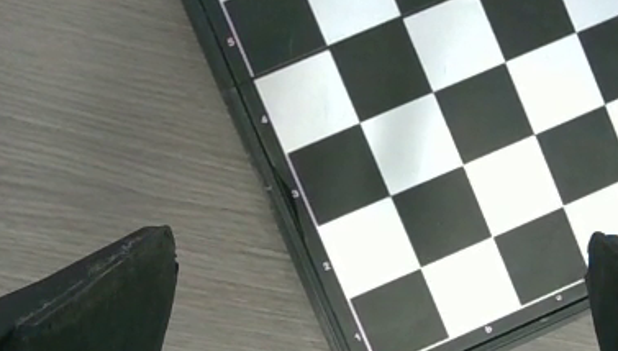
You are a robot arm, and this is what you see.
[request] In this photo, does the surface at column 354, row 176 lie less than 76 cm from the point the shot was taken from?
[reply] yes
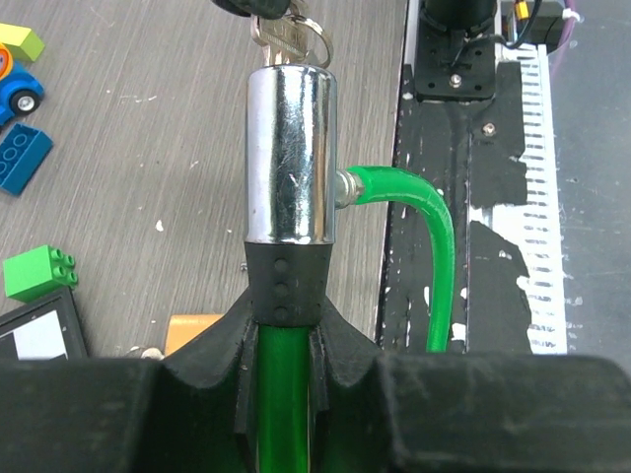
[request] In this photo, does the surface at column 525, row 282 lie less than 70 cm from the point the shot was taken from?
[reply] yes
